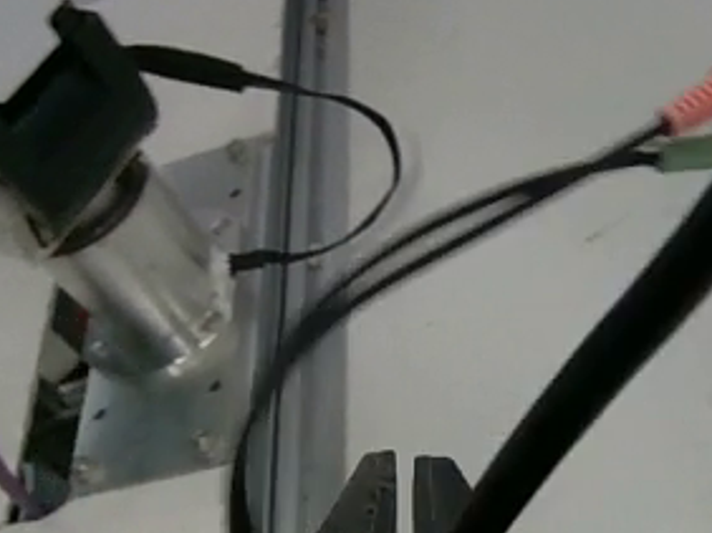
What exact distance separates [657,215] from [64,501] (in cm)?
28.6

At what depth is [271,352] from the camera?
448 mm

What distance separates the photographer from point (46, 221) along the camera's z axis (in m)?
0.37

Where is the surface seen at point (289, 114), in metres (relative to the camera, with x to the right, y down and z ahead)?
(-0.035, -0.081, 0.546)

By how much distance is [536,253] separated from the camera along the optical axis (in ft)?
1.41

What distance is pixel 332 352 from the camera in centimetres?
43.9

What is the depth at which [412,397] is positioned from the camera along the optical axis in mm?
407

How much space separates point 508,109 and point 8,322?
0.28m

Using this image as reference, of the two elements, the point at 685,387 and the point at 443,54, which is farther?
the point at 443,54

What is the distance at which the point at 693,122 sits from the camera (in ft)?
1.44

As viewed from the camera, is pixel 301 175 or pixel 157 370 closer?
pixel 157 370

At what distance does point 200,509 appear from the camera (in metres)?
0.41

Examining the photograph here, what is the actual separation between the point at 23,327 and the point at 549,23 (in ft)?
1.04

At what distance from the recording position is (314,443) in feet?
1.35

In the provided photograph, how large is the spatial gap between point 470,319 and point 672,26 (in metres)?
0.19

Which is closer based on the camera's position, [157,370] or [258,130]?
[157,370]

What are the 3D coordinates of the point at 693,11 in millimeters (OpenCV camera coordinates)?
(166, -125, 485)
